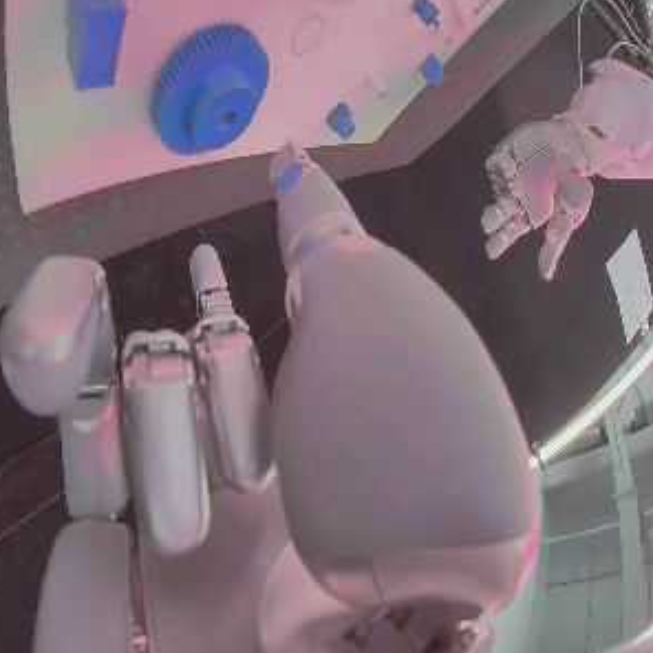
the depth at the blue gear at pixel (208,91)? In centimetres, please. 11.1 centimetres
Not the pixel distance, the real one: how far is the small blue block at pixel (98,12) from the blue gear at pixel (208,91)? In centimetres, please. 6.3 centimetres
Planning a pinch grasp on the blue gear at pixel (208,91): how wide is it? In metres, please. 0.056 metres
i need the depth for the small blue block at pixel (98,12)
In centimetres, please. 5.1 centimetres
